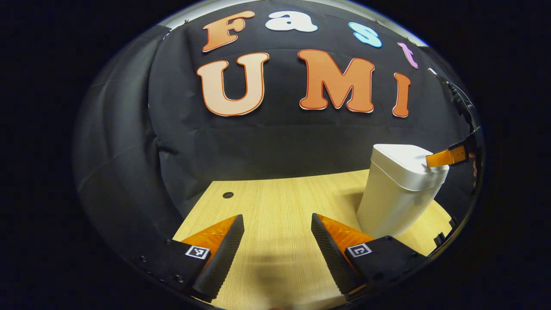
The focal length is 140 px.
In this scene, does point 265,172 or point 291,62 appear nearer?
point 291,62

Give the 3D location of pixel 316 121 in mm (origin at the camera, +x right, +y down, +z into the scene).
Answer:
(176, -173, 551)

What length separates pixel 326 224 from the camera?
11.2cm

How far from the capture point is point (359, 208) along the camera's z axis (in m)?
0.407

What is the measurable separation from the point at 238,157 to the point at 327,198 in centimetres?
46.0

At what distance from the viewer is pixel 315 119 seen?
21.54 inches

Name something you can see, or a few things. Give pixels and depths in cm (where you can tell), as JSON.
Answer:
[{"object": "white plastic desktop bin", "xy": [398, 193]}, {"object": "pale wooden bench", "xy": [275, 202], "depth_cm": 55.6}]

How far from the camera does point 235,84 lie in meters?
0.453

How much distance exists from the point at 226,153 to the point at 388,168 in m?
0.623

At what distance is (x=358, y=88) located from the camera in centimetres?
45.0

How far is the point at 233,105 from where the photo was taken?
0.498 meters

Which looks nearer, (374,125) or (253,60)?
(253,60)

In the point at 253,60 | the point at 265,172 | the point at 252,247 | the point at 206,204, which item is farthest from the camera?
the point at 265,172

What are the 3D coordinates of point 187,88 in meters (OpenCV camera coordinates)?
(-0.381, -0.334, 0.432)

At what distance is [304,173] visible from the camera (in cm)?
70.3

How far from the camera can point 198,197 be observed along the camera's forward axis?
1.931 feet

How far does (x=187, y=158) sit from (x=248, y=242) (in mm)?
470

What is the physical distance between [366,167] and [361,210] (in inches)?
16.53
